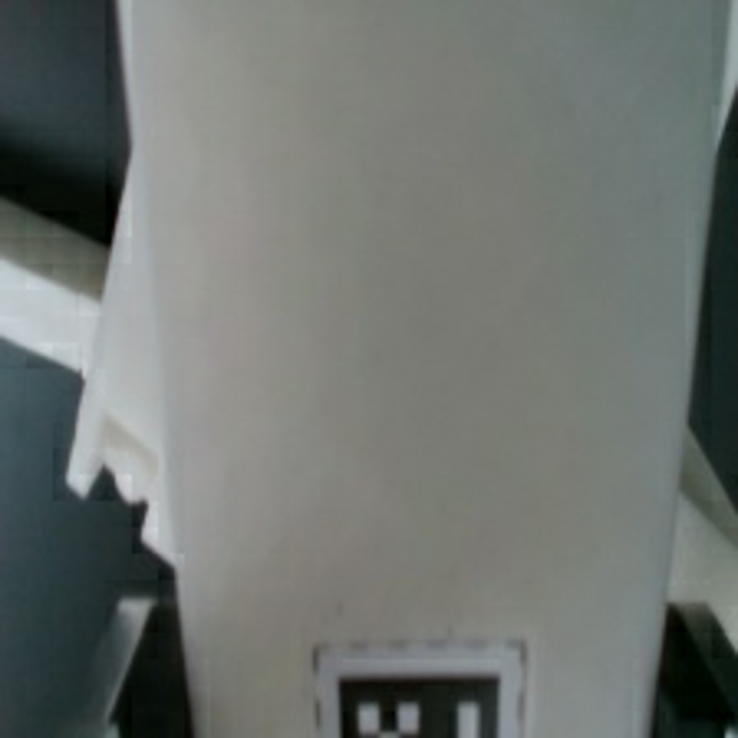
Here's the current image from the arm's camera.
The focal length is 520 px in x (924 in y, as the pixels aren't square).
true distance point (47, 205) to point (54, 617) ... 5.3 in
distant one of point (54, 709), point (47, 205) ... Point (54, 709)
point (54, 709)–point (64, 393) distance ... 5.0 in
point (84, 561) depth estimate ... 11.0 in
measured distance point (84, 561) to point (120, 532) ... 1.0 in
point (54, 617) depth estimate ... 11.4 in
point (28, 370) depth (from camera) ... 10.0 in
point (120, 532) camera range ... 10.8 in
